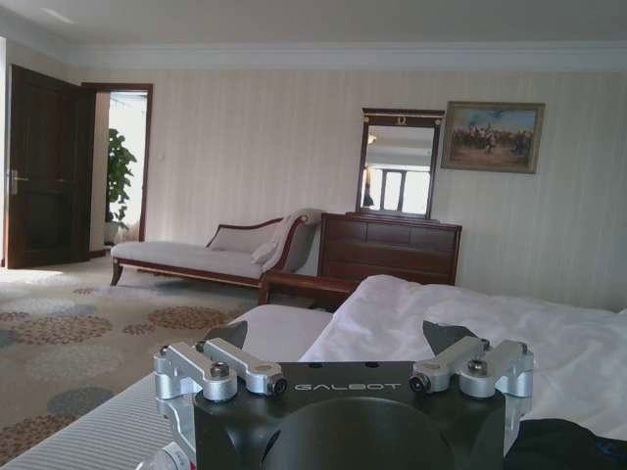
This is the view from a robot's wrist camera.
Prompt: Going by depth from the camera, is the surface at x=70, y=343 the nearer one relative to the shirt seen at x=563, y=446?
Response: No

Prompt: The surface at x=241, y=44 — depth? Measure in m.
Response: About 3.78 meters

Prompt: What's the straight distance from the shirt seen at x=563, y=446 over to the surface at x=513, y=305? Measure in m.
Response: About 1.03 meters

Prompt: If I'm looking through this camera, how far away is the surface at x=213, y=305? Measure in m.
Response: About 3.18 meters

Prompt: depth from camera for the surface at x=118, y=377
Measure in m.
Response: About 1.87 meters

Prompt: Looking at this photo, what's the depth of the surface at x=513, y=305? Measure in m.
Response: About 1.42 meters

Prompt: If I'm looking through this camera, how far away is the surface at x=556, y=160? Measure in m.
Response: About 3.26 meters

